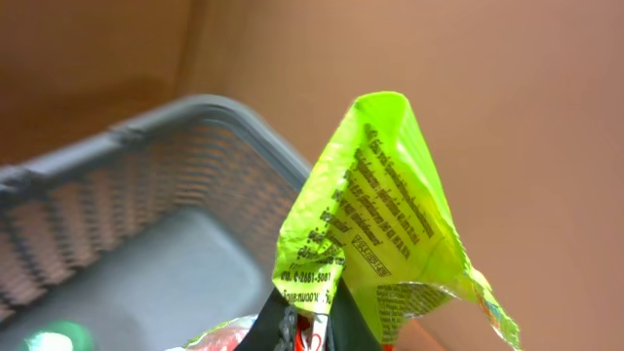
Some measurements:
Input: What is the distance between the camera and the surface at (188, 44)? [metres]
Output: 0.640
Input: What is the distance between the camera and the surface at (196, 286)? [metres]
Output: 0.540
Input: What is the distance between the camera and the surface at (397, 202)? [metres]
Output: 0.090
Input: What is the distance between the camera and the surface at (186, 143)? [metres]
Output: 0.449
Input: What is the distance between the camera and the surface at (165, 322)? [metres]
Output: 0.489
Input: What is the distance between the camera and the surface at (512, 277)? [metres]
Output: 0.545
